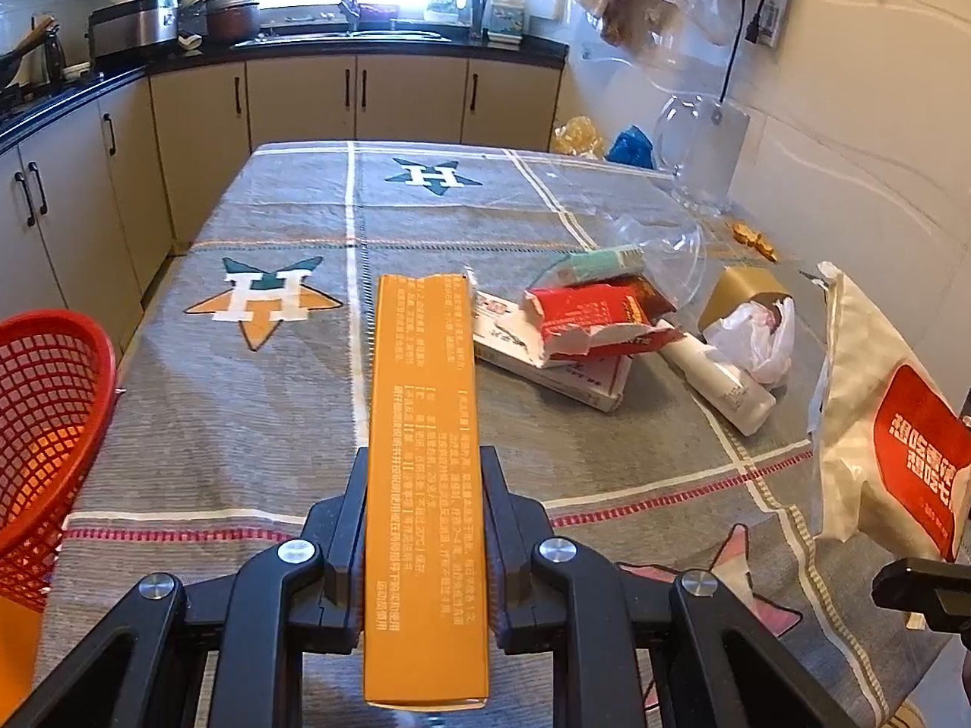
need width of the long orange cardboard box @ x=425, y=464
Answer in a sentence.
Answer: To grasp the long orange cardboard box @ x=425, y=464, the gripper must open about 0.9 inches.
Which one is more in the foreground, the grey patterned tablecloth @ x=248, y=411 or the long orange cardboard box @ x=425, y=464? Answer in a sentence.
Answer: Of the long orange cardboard box @ x=425, y=464 and the grey patterned tablecloth @ x=248, y=411, the one nearer the lens is the long orange cardboard box.
